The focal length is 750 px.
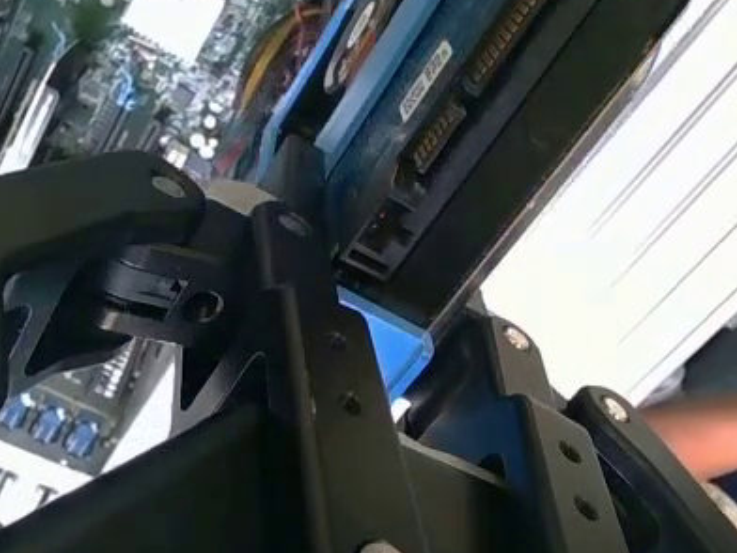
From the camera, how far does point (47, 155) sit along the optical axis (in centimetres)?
44.5

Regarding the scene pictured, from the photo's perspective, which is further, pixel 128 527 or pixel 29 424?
pixel 29 424

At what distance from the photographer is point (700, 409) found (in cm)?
76.2

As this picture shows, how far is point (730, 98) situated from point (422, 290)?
0.422m

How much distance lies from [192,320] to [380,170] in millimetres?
40

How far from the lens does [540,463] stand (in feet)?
0.295

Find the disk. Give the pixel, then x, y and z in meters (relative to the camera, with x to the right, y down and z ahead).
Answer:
(497, 36), at (0.019, -0.036, 0.110)

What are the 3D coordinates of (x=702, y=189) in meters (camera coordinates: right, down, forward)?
(0.222, -0.059, 0.499)

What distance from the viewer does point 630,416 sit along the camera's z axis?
117mm

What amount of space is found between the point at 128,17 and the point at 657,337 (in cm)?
42.8

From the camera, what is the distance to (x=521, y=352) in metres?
0.118

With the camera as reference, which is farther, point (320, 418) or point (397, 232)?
point (397, 232)

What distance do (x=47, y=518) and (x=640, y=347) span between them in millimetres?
555

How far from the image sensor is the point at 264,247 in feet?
0.340

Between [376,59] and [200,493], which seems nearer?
[200,493]

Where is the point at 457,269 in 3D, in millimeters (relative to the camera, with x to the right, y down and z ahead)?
(14, -1, 121)

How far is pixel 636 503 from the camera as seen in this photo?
0.106 meters

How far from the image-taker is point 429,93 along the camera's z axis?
0.119 m
